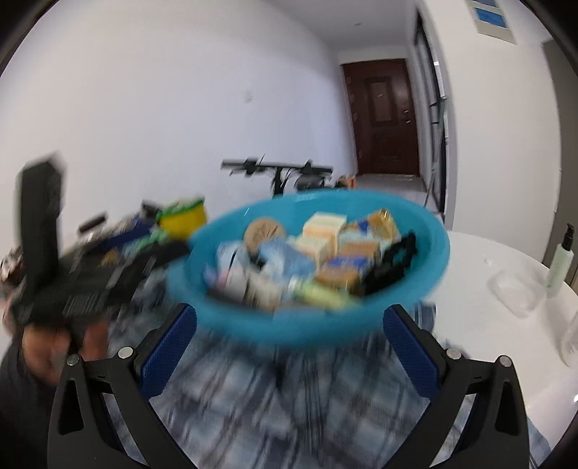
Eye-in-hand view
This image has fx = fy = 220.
- Where along the depth axis is point (366, 294), counting from the camera?
1: 0.24 m 2: 1.13 m 3: 0.52 m
- 1
- Where along the depth axis is point (340, 65), counting from the camera?
1: 1.72 m 2: 2.94 m
- 2
- Where along the depth axis is point (402, 164), counting from the camera?
1: 2.41 m 2: 3.43 m
- 2
- Where along the depth axis is point (430, 361), counting from the camera?
1: 0.06 m 2: 0.12 m 3: 0.08 m 4: 0.04 m
- 1
